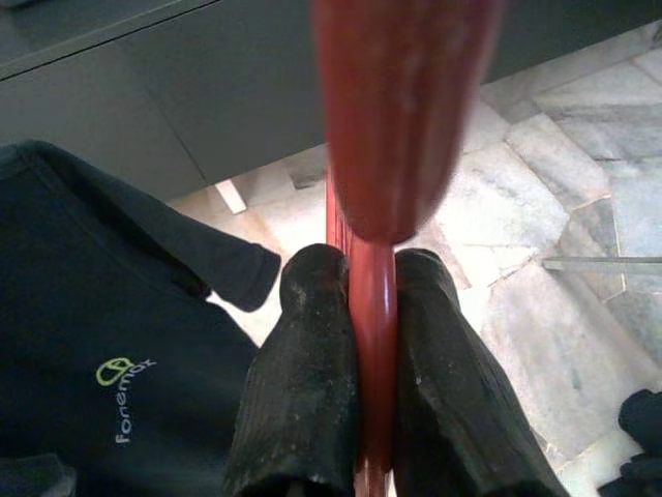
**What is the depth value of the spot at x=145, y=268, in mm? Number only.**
305

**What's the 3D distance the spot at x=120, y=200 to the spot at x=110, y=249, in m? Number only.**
0.035

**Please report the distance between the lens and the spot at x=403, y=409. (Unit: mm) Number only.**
63

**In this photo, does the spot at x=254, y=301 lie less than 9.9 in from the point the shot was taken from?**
No

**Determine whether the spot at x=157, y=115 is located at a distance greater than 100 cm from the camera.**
No

